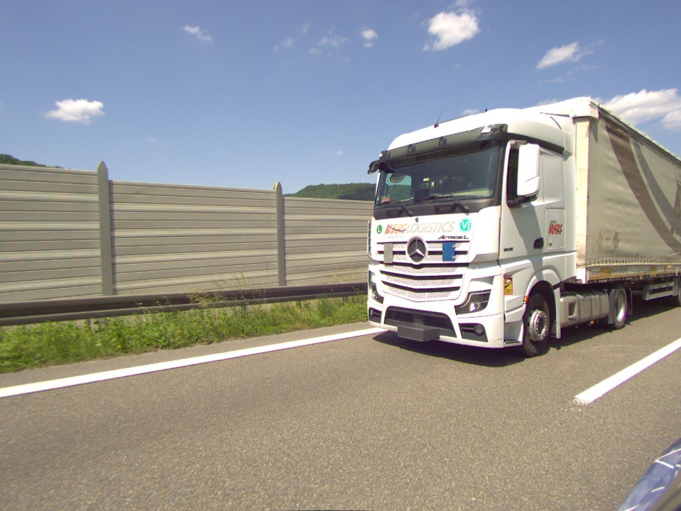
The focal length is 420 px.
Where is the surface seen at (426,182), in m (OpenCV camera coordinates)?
(1.64, -1.34, 8.14)

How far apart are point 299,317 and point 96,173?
4679 millimetres

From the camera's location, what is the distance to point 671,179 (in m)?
10.8

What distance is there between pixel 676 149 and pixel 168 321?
41.2 feet

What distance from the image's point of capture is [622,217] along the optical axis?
8.33 meters

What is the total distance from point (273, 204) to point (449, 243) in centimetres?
556

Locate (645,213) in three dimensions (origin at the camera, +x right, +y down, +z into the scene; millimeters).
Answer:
(6622, -875, 9348)

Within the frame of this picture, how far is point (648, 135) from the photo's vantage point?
367 inches

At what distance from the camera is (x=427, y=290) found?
252 inches

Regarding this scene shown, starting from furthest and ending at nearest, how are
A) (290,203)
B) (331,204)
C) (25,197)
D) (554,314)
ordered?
(331,204), (290,203), (25,197), (554,314)

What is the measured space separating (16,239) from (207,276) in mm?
3502

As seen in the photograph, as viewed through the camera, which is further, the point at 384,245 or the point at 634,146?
the point at 634,146

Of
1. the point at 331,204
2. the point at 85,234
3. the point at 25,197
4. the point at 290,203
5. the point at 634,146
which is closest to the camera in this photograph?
the point at 25,197

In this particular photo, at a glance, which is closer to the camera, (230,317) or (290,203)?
(230,317)

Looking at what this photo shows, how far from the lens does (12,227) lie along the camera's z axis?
706cm

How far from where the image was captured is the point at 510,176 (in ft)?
18.6

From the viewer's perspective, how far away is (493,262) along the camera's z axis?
18.8 ft

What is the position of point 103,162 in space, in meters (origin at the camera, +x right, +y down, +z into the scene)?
(-4.53, -1.71, 7.92)

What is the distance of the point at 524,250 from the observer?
5.94 meters

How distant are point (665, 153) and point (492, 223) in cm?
761

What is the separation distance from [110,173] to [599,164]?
8.88 metres

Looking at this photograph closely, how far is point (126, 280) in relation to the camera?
830 centimetres

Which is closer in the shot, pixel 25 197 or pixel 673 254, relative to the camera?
pixel 25 197
